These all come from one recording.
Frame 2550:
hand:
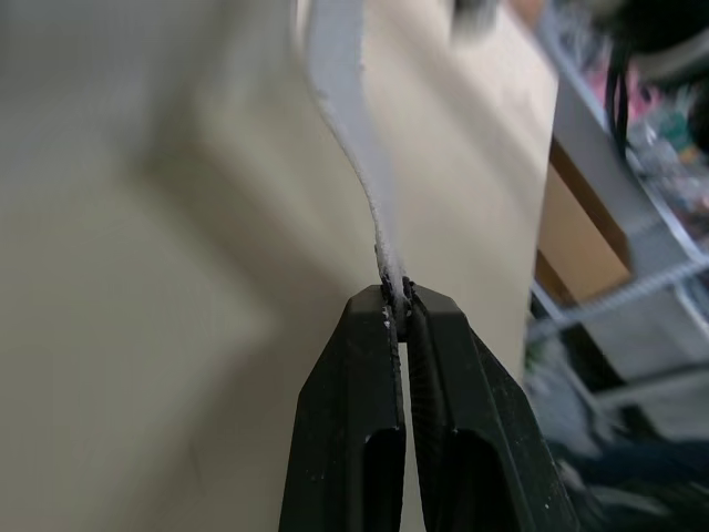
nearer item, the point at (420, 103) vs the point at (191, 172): The point at (191, 172).
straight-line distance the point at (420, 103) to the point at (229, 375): 161 millimetres.
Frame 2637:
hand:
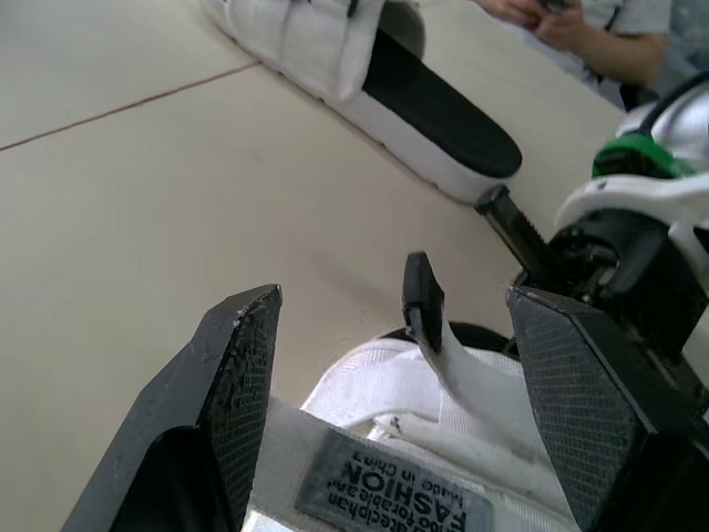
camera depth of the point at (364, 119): 280 millimetres.
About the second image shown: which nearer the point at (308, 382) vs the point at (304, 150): The point at (308, 382).
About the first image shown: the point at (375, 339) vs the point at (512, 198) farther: The point at (512, 198).
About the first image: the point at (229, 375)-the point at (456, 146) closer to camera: The point at (229, 375).
